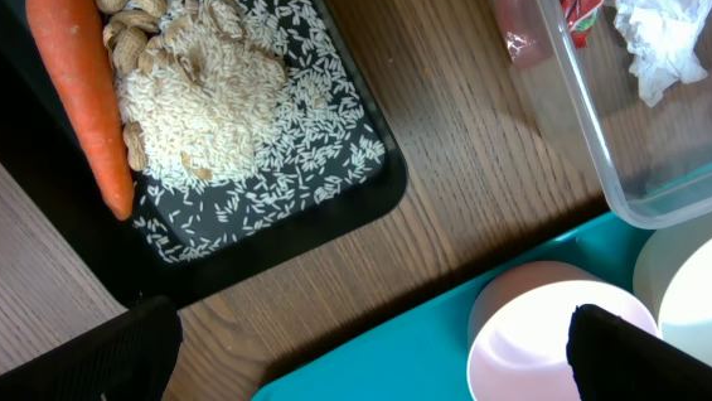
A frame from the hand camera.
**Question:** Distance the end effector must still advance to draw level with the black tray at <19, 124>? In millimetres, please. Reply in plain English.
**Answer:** Only counting the approach direction, the black tray at <19, 124> is forward of the fingertip plane by 142 millimetres.

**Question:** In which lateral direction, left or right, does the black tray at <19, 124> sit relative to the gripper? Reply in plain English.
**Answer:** Measured against the claw, the black tray at <19, 124> lies left.

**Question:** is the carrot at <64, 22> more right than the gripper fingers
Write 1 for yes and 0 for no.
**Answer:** 0

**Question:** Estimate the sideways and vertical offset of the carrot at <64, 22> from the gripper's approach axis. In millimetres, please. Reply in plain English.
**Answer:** The sideways and vertical offset from the gripper's axis to the carrot at <64, 22> is 152 millimetres to the left and 52 millimetres up.

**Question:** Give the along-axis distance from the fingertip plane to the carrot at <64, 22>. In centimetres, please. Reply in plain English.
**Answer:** The approach-axis offset between the TCP and the carrot at <64, 22> is 14.0 centimetres.

